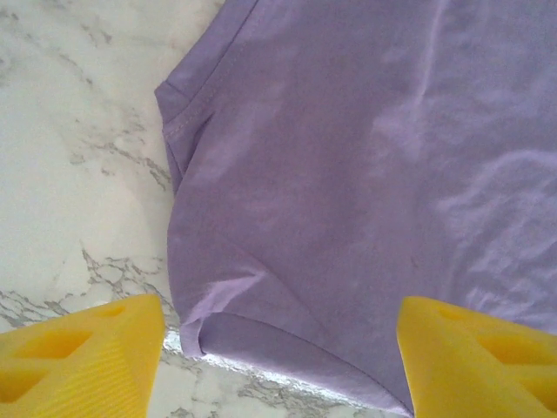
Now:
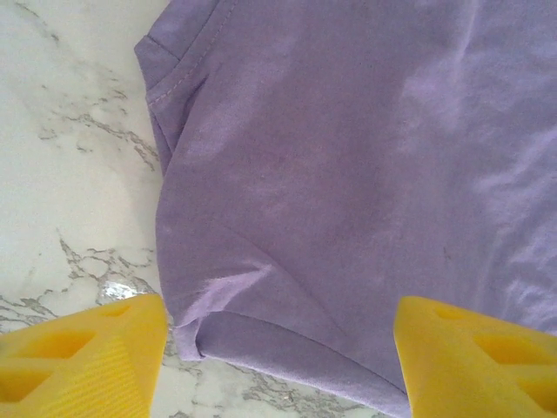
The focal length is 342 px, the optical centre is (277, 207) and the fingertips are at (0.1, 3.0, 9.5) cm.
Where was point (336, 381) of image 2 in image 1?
[320, 374]
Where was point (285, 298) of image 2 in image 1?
[276, 300]
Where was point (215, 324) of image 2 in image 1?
[215, 323]
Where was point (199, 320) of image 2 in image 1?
[202, 320]
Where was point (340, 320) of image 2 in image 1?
[323, 319]
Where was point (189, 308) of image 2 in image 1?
[193, 308]
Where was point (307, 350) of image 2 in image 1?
[295, 346]
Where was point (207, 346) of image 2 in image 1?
[208, 343]
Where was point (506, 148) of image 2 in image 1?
[461, 175]
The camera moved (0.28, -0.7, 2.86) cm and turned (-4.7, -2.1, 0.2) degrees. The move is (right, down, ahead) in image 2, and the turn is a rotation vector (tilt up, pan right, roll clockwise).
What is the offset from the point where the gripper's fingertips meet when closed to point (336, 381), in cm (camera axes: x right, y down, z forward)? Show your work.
Match in image 1: (320, 374)
Lens distortion: small
With the camera's turn undone = (320, 374) rotated by (4.7, 2.1, -0.2) degrees = (332, 341)
Shift in y = 341 - 381 = -40 px
Pixels from centre = 341 - 207 = 134 px
Depth = (focal length * move down - pixels from centre * move ahead) / shift = (342 * (-0.7) - 134 * 2.86) / (-40) = (-239.4 - 383.24) / (-40) = -622.64 / (-40) = 15.6 cm
Right of the camera = (x - centre x) * depth / focal length = (336 - 277) * 15.6 / 342 = 2.7 cm
Down from the camera = (y - centre y) * depth / focal length = (381 - 207) * 15.6 / 342 = 7.9 cm
From the fingertips = (right, down, depth) - fingertips = (2.7, 7.9, 15.6) - (0.1, 3.0, 9.5) = (2.6, 4.9, 6.1) cm
If I closed now, would that point be between the fingertips? no
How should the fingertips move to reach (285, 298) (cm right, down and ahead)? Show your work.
Match in image 1: (276, 300)
Lens distortion: small
With the camera's turn undone = (276, 300) rotated by (4.7, 2.1, -0.2) degrees = (289, 270)
Shift in y = 270 - 298 = -28 px
Pixels from centre = 270 - 207 = 63 px
Depth = (focal length * move down - pixels from centre * move ahead) / shift = (342 * (-0.7) - 63 * 2.86) / (-28) = (-239.4 - 180.18) / (-28) = -419.58 / (-28) = 15.0 cm
Right of the camera = (x - centre x) * depth / focal length = (285 - 277) * 15.0 / 342 = 0.4 cm
Down from the camera = (y - centre y) * depth / focal length = (298 - 207) * 15.0 / 342 = 4.0 cm
From the fingertips = (right, down, depth) - fingertips = (0.4, 4.0, 15.0) - (0.1, 3.0, 9.5) = (0.3, 1.0, 5.5) cm
If I closed now, would that point be between the fingertips? no
